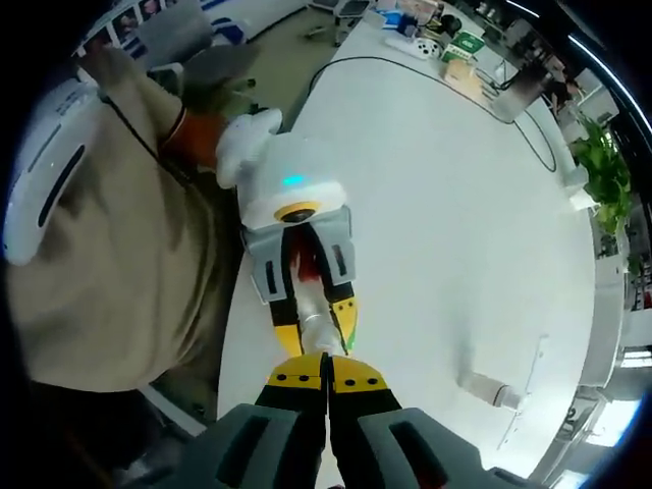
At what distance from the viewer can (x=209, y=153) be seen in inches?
9.74

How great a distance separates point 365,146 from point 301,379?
29.6 centimetres

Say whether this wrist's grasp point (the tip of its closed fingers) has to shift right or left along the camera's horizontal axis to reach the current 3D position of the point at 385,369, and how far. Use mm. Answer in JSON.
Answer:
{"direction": "right", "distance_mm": 50}

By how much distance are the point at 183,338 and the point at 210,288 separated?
0.078m

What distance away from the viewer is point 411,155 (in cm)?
29.3

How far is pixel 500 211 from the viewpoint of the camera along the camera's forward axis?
30.4 cm

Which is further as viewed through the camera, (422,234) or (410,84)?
(410,84)

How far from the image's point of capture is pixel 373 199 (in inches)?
10.59

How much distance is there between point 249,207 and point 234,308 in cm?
14.9

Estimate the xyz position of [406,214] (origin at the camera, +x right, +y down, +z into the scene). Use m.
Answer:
(0.095, -0.049, 0.272)

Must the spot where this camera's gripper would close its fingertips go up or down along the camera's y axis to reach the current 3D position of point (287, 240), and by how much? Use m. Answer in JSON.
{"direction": "up", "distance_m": 0.064}

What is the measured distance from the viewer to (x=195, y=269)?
225 mm

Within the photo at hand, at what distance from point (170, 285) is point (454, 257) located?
363mm

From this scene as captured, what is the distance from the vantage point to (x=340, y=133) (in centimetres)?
28.3

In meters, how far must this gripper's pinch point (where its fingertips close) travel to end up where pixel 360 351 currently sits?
0.123

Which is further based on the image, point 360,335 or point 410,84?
point 410,84

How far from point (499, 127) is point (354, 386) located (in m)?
0.636

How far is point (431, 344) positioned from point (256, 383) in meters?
0.223

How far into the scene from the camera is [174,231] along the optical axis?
0.670ft

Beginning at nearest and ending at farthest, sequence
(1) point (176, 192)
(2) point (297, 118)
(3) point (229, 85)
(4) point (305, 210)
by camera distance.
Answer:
(4) point (305, 210), (1) point (176, 192), (2) point (297, 118), (3) point (229, 85)

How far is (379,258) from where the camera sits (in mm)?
256

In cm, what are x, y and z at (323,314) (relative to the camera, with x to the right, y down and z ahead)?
(-1.3, 6.9, 23.3)

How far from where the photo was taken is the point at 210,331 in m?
0.233

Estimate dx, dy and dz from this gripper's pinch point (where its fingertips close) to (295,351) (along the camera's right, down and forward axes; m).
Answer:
(-0.045, 0.032, 0.045)

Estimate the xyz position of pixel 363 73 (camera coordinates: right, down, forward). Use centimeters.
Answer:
(5.6, -35.7, 32.3)

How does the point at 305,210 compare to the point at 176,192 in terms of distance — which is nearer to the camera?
the point at 305,210

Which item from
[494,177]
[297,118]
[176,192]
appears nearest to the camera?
[176,192]
